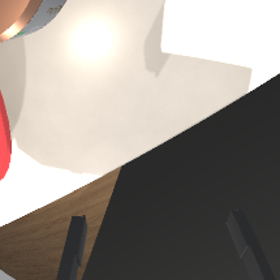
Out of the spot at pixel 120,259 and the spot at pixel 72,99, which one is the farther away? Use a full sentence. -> Of the spot at pixel 120,259 and the spot at pixel 72,99, the one with the larger depth is the spot at pixel 120,259.
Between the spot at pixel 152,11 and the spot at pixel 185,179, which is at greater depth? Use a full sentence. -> Between the spot at pixel 152,11 and the spot at pixel 185,179, the object deeper in the scene is the spot at pixel 185,179.
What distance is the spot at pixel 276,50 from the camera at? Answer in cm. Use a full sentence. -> The scene depth at the spot at pixel 276,50 is 10.6 centimetres.
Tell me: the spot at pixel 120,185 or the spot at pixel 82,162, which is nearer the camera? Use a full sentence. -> Comparing how far the spot at pixel 120,185 and the spot at pixel 82,162 are from the camera, the nearer is the spot at pixel 82,162.
